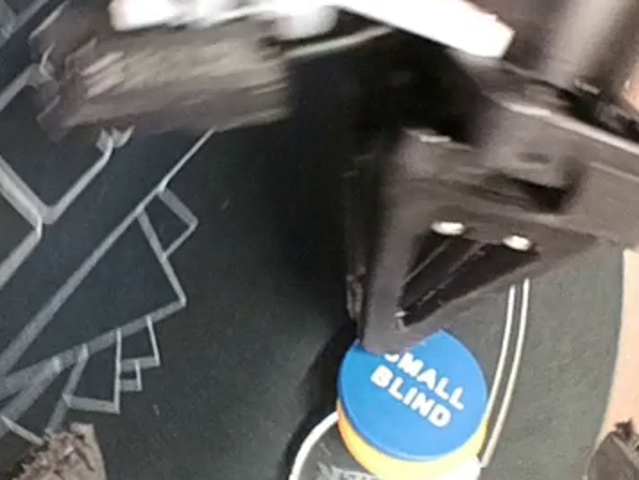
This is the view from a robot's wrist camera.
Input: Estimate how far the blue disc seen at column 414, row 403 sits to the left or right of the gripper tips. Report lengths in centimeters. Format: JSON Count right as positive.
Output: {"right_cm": 2.1}
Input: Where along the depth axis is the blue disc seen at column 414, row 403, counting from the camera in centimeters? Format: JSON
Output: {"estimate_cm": 17.6}
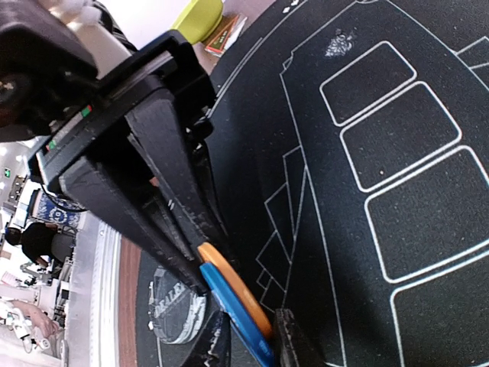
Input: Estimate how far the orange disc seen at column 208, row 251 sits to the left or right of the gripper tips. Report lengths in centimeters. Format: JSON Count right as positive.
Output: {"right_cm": -1.6}
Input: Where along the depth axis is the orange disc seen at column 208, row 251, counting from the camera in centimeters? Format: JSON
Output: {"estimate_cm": 9.2}
